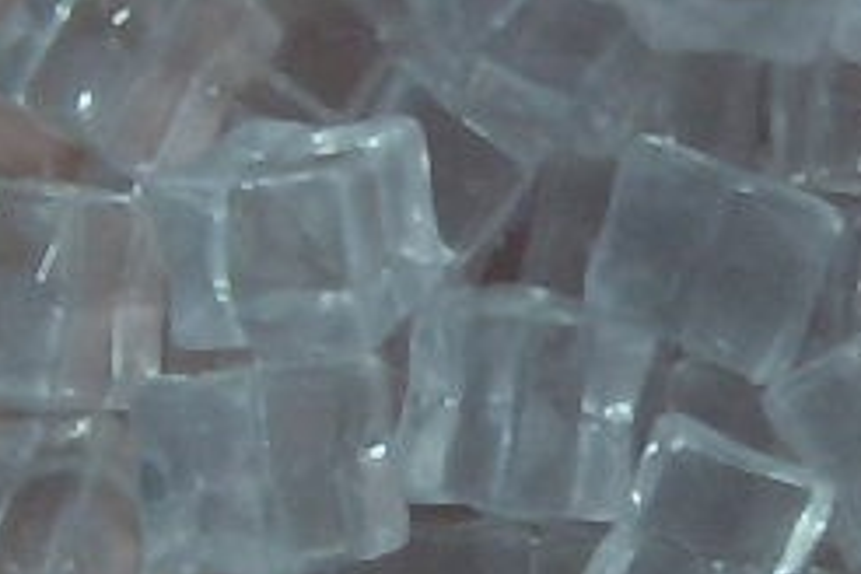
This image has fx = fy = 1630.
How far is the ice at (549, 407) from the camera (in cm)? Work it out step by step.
Physical size ≈ 2.4 cm
Edge pixels: (411, 383), (632, 422)
Apparent size = sqrt((632 - 411)^2 + (422 - 383)^2) = 224 px
Depth = focal length * physical size / apparent size = 1630 * 2.4 / 224 = 17.5 cm
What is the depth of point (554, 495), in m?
0.173
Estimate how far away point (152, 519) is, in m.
0.166
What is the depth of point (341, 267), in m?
0.169
